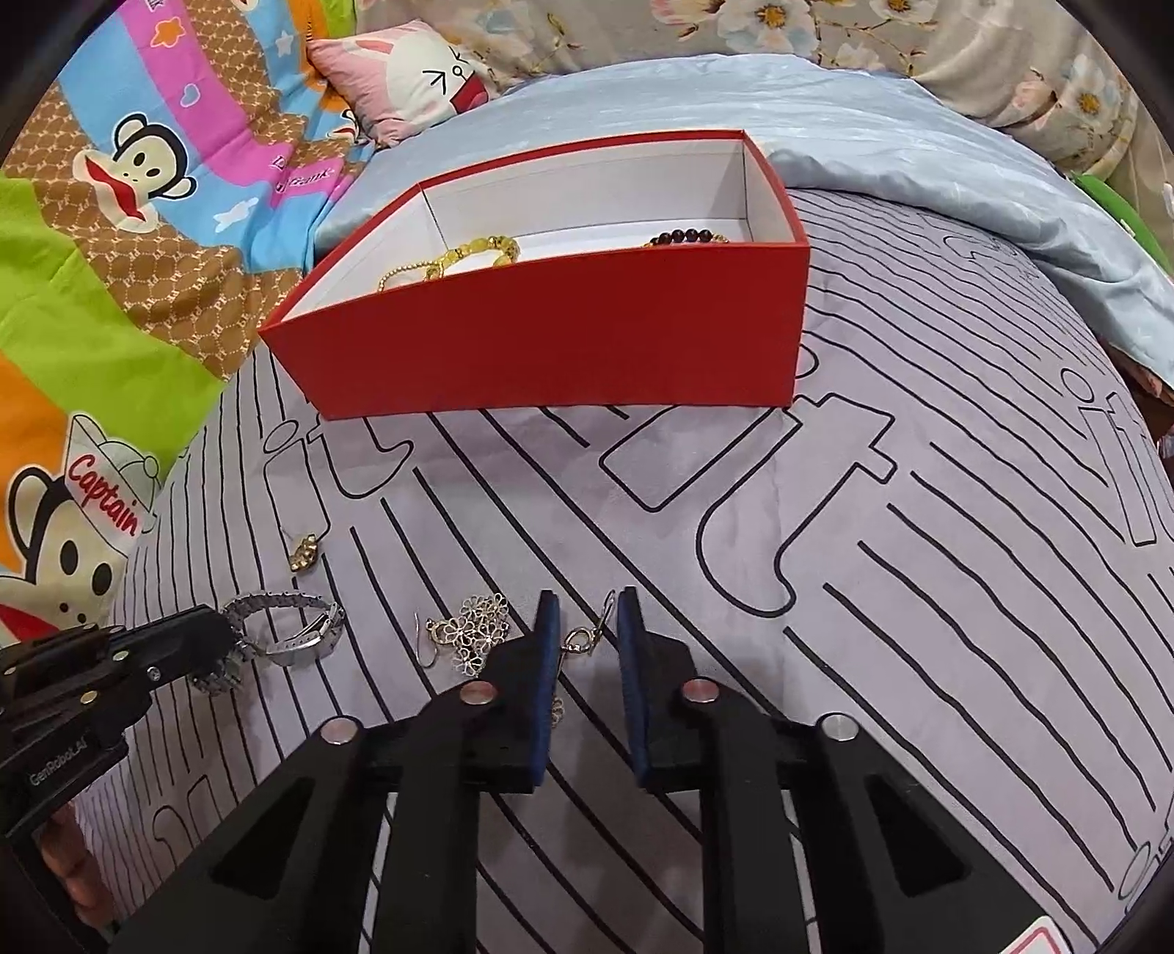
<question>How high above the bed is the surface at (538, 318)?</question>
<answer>~44 mm</answer>
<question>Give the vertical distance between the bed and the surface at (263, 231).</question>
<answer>~64 mm</answer>
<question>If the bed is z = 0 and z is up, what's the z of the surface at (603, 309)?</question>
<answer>~46 mm</answer>
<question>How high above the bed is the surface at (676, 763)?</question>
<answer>~50 mm</answer>
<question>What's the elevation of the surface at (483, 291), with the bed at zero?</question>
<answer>~58 mm</answer>
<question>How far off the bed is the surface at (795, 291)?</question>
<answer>~52 mm</answer>
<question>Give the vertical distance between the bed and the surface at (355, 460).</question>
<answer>~0 mm</answer>
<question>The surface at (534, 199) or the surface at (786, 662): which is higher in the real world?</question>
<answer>The surface at (534, 199)</answer>
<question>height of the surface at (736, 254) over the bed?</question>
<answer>~64 mm</answer>
